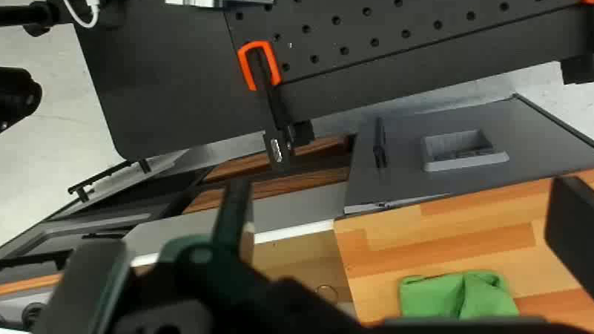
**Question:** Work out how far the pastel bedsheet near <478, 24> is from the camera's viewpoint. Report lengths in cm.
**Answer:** No pastel bedsheet in view.

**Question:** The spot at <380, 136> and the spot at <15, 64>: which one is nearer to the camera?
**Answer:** The spot at <380, 136>.

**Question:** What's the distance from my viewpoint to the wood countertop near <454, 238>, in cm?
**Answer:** 62 cm.

